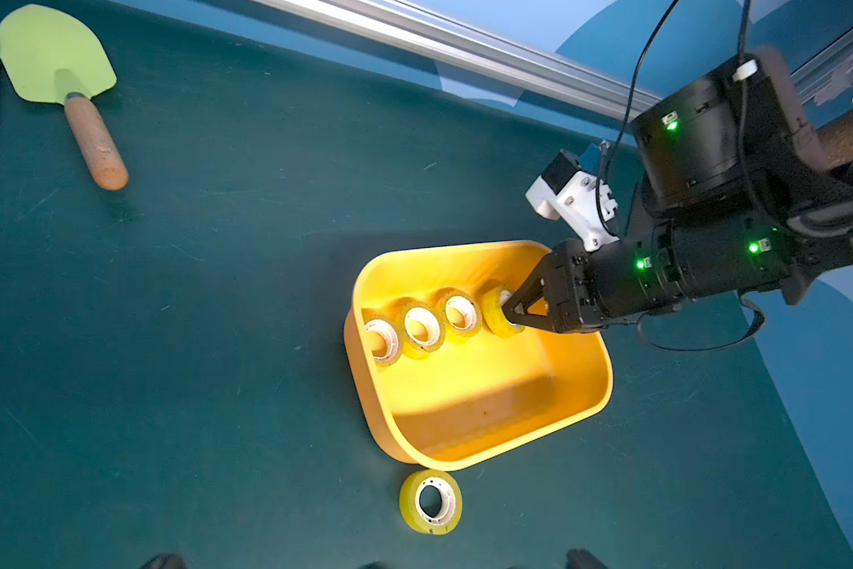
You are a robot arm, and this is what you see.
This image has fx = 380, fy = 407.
Would the hand remain short of the lime trowel following a 700 mm forward move along its axis? (Y/N) Answer: N.
Where is the lime trowel left-right relative to the gripper fingers, and how far? Answer: 259 mm to the left.
What's the image-vertical offset of the lime trowel from the gripper's line in the wrist camera? Answer: 136 mm up.
